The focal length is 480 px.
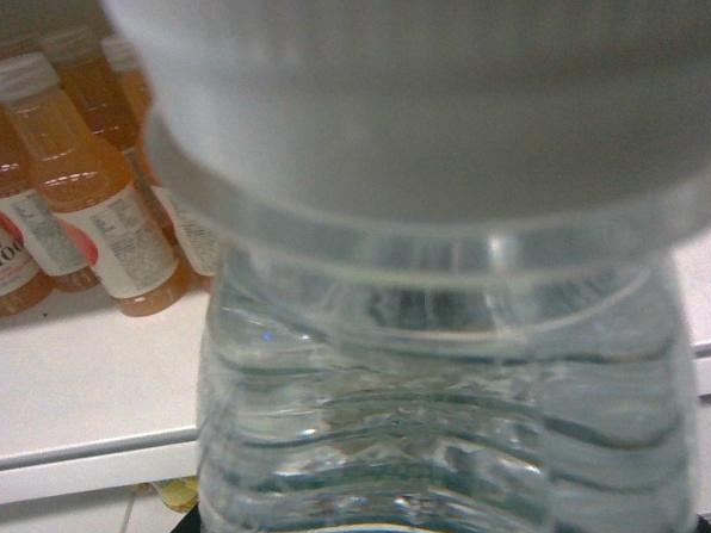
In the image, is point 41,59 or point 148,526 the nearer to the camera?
point 41,59

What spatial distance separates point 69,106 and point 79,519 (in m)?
0.539

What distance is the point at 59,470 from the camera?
0.309 m

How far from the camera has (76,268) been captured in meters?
0.431

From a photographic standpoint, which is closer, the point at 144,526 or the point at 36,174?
the point at 36,174

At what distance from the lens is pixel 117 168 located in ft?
1.136

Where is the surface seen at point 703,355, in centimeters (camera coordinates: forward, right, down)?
(27.6, 20.6, 5.3)

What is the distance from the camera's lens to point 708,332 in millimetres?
283

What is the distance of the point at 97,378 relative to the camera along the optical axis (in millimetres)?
355

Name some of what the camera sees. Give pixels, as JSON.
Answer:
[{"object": "white cap", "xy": [425, 88]}]

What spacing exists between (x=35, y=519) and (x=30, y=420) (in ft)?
1.321

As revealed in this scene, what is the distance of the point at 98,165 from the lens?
0.336m

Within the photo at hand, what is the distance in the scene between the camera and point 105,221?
344mm

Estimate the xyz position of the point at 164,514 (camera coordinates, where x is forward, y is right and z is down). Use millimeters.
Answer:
(582, -237, 308)

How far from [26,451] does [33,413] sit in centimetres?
3.4

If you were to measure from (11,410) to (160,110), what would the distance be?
0.245m

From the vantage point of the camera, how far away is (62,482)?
31.4 centimetres

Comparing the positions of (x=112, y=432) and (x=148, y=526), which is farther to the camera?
(x=148, y=526)
